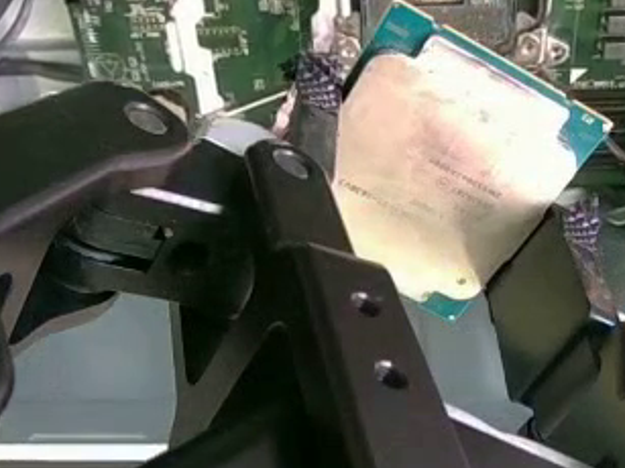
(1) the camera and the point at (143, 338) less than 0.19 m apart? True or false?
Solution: false
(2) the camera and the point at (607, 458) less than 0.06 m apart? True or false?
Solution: false
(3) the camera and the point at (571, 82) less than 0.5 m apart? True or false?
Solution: true
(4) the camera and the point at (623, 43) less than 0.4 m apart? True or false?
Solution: true
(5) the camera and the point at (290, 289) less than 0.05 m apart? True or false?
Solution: false
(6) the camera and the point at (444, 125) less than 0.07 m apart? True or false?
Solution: false
